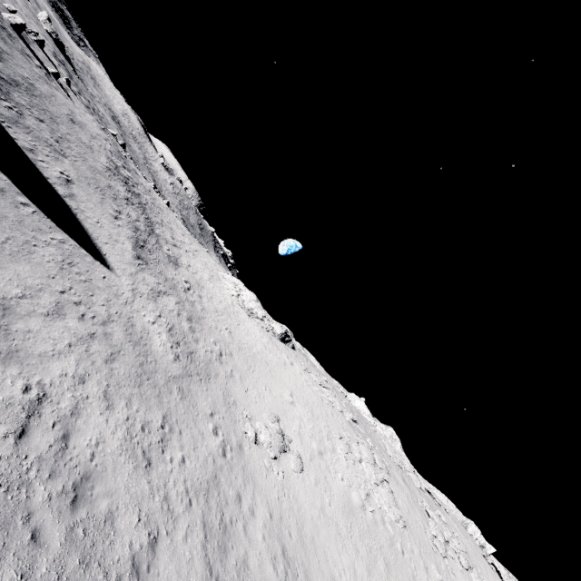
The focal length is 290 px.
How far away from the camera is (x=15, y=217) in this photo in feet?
39.7

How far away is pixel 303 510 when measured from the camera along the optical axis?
1658 centimetres

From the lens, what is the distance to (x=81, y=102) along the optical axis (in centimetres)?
4169

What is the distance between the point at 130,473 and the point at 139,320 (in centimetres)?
885

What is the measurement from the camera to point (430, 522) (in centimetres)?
2717

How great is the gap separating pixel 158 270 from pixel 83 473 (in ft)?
57.8

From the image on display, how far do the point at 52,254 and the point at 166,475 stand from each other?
10417 mm

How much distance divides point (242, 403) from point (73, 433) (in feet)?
41.1

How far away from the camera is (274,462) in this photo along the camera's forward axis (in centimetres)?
1766

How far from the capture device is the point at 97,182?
22516 millimetres

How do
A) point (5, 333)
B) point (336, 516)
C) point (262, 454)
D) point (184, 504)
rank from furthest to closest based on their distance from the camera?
point (336, 516), point (262, 454), point (184, 504), point (5, 333)

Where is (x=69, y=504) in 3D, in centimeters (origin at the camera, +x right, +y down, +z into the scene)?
(-519, 502, 682)

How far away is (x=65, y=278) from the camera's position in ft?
41.3

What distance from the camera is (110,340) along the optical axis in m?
12.6

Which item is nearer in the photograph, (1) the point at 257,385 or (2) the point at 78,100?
(1) the point at 257,385

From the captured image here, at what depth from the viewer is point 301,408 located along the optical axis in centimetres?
2683

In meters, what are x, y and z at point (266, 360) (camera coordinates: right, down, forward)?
(-2.45, 7.16, 29.58)

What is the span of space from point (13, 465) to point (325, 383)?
3329cm

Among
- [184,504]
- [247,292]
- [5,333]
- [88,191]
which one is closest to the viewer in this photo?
[5,333]

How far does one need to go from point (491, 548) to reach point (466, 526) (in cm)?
430

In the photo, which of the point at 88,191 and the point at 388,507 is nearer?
the point at 88,191

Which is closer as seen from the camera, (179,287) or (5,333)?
(5,333)

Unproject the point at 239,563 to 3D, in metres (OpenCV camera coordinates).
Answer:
(-1.81, 9.65, 10.27)
